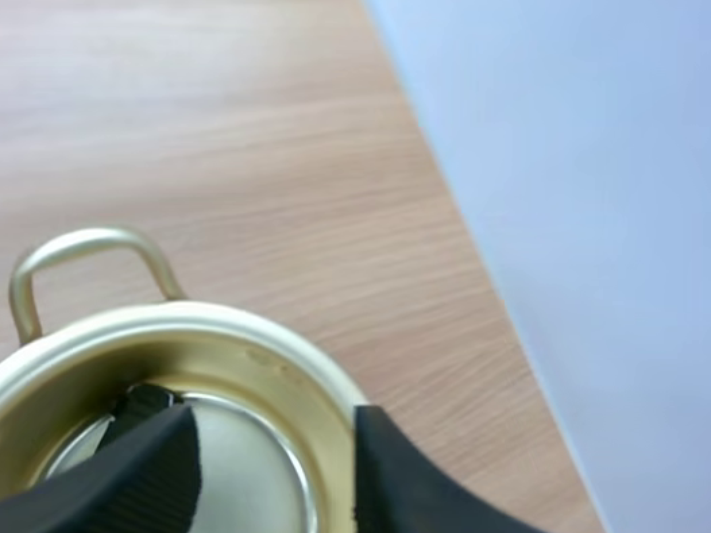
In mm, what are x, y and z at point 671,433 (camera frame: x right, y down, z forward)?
(135, 72, 225)

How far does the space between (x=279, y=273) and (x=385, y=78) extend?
16.2 centimetres

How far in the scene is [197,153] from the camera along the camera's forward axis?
0.295m

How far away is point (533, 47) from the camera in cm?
24.9

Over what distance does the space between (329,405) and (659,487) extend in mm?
162

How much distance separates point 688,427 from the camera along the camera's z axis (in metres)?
0.216

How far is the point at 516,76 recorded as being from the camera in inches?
10.33

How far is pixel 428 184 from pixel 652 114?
146 millimetres

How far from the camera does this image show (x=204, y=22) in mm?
332

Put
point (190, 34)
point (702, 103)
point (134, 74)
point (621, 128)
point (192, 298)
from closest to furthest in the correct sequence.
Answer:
1. point (702, 103)
2. point (621, 128)
3. point (192, 298)
4. point (134, 74)
5. point (190, 34)

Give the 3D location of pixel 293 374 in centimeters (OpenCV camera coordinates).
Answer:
(-2.3, 4.0, 19.0)

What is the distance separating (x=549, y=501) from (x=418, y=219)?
0.171 m

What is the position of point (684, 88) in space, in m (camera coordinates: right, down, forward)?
(0.116, -0.063, 0.189)

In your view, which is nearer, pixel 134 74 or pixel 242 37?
pixel 134 74

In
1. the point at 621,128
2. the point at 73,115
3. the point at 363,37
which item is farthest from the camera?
the point at 363,37

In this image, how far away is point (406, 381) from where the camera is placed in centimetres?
27.7

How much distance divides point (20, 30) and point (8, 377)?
0.231 meters

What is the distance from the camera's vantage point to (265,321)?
18.8cm

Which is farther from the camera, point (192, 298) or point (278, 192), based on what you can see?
point (278, 192)

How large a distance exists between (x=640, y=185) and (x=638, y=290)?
0.044 meters

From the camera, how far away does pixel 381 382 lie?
27.3cm

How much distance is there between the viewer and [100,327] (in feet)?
0.568

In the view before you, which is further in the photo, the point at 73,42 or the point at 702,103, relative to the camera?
the point at 73,42
